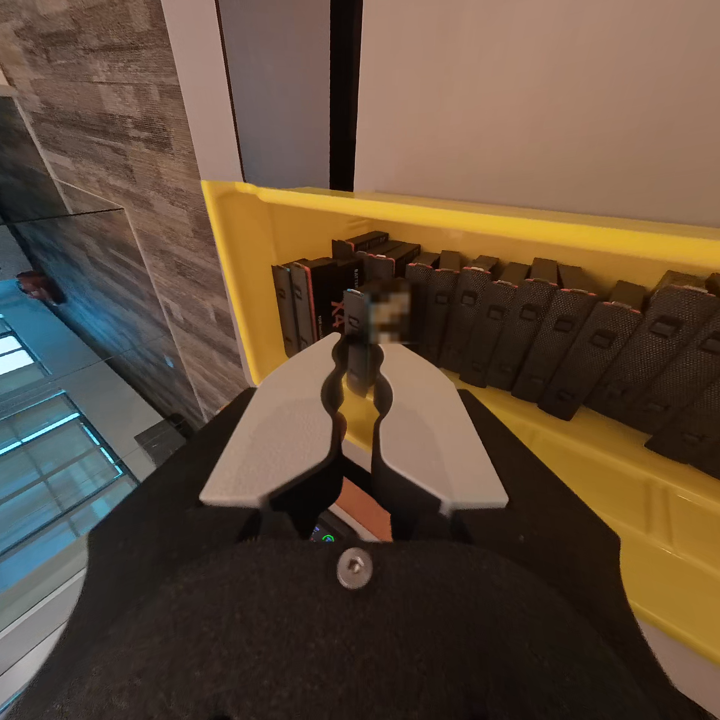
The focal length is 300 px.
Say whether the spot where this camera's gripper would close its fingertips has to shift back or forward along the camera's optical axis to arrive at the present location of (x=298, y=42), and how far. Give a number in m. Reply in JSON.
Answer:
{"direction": "forward", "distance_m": 0.029}

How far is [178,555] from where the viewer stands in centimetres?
5.4

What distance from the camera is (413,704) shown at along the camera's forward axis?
3.7 cm

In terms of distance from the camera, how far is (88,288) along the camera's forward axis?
380.4cm

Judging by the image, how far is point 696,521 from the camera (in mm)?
110

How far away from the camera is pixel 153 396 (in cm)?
447.9

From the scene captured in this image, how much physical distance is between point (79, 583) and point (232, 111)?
411.3 cm

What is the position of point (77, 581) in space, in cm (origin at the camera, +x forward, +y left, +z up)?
(271.1, 253.6, -198.4)

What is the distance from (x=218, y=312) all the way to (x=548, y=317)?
2.106 m

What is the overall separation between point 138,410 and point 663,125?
5557mm

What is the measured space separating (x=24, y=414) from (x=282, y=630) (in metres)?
6.546

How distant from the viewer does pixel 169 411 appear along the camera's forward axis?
4.300 meters

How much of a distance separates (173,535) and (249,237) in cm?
12.5

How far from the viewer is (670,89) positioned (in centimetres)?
10.6

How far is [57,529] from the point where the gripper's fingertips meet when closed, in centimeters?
503.1

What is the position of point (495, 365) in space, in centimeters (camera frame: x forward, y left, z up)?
(14.8, -6.7, -0.3)

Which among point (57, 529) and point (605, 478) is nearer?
point (605, 478)

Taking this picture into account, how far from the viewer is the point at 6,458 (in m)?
3.879

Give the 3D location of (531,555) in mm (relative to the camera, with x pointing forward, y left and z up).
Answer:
(55, -31, -35)

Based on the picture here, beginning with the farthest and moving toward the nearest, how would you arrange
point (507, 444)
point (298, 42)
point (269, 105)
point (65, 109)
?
point (65, 109)
point (269, 105)
point (298, 42)
point (507, 444)

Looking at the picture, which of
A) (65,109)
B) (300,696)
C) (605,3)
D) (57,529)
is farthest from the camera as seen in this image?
(57,529)

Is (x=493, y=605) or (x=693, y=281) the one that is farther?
(x=693, y=281)

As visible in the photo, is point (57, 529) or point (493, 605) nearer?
point (493, 605)

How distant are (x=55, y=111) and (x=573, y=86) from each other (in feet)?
10.510

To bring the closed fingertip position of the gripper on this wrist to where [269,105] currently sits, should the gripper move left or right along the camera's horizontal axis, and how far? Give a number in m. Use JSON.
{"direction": "left", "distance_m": 0.060}

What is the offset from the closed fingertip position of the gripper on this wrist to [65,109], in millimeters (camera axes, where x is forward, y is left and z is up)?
(1767, 1861, 1576)

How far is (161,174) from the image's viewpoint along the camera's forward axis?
160.2cm
